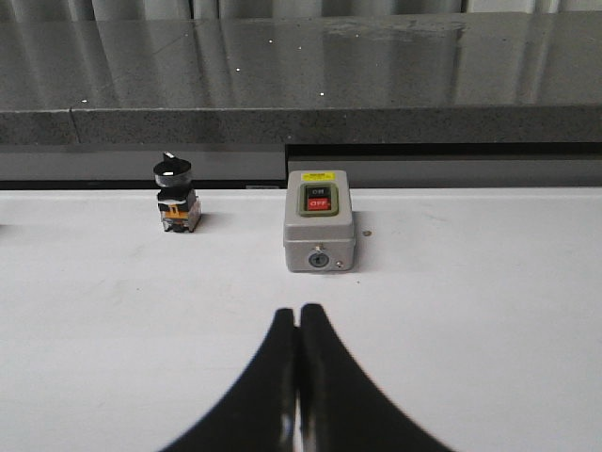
How far from the camera would you say the point at [50, 119] is? No need to be exact. Answer: Its depth is about 487 mm.
How far away from the viewer does the point at [590, 145] sit? No need to be exact. Answer: I'd say 479 mm.
Between the point at [250, 427] and the point at [261, 257], what's closest to the camera? Answer: Closer: the point at [250, 427]
What's the range from the camera to the point at [369, 199]? No need to be exact. Answer: That's 493 mm.
Estimate the camera's range to the point at [217, 363]. No need to be exact. Answer: Roughly 313 mm.
